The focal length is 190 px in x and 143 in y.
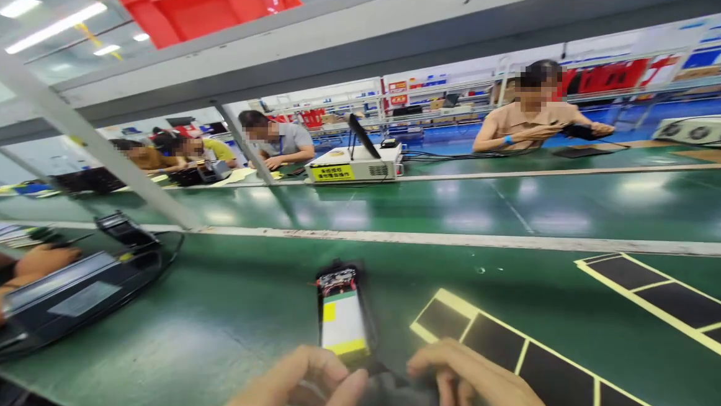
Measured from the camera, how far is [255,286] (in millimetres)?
418

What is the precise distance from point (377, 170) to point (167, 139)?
195.1 cm

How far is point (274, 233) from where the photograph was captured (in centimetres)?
62.9

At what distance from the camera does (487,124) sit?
111.0 cm

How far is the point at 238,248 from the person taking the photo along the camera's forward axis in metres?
0.565

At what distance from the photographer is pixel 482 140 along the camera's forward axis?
1.134 meters

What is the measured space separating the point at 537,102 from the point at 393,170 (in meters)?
0.866

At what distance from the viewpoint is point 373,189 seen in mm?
949

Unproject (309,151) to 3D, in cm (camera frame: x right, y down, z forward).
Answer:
(-41.7, -55.9, 155.5)

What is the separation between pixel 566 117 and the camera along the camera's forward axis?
3.231 feet

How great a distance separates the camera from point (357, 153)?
0.920 m

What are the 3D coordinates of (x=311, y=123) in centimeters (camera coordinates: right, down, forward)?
(-122.6, -264.7, 474.8)

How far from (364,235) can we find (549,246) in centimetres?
41.7

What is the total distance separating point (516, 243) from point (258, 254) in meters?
0.629

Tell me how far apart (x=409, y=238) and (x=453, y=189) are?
5547 millimetres

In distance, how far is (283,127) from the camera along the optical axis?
4.811ft

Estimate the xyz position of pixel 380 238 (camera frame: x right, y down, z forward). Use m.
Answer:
(0.054, 0.122, 0.518)
